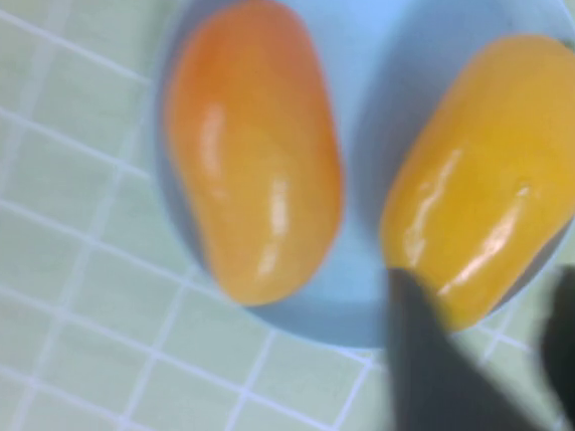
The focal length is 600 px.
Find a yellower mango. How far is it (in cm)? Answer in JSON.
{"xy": [486, 189], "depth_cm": 22.5}
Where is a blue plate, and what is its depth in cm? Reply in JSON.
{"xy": [396, 18], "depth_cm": 25.4}
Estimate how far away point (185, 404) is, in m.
0.295
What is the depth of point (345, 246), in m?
0.278
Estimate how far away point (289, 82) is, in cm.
21.8
